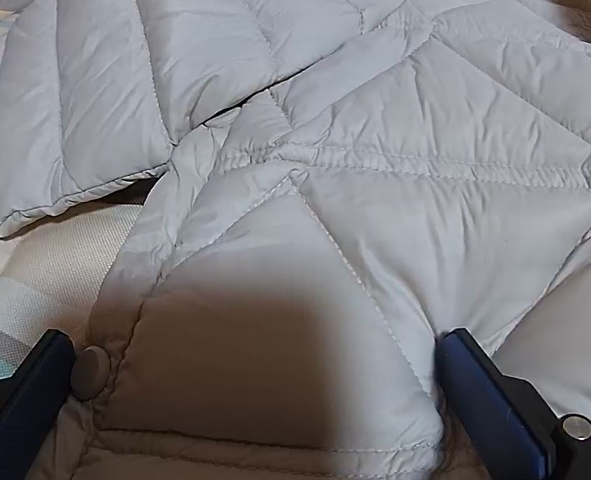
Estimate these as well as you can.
Query: Point to the snap button.
Result: (x=91, y=370)
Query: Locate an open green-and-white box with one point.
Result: Not in view
Query: Locate the light grey quilted puffer jacket and estimate the distance from the camera (cm).
Result: (x=402, y=179), 12cm
Query: Need the closer of the surface at (x=21, y=242) and the surface at (x=246, y=333) to the camera.
Result: surface at (x=246, y=333)
Query: Determine whether the surface at (x=69, y=145) is positioned farther from the camera than the surface at (x=406, y=388). True or false?
Result: True
